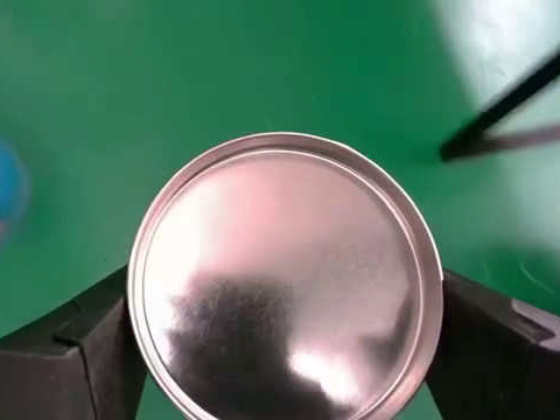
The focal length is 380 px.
I'm checking: the surface at (205, 292) further than 0.2 metres from the camera? (yes/no)
Answer: no
I'm checking: the surface at (345, 217) further than 0.04 metres from the camera? (yes/no)
Answer: yes
I'm checking: the surface at (18, 187) further than 0.3 metres from the camera? (yes/no)
Answer: no
I'm checking: the surface at (75, 158) further than 0.27 metres from the camera? (yes/no)
Answer: no
I'm checking: the surface at (336, 244) further than 0.2 metres from the camera? (yes/no)
Answer: no
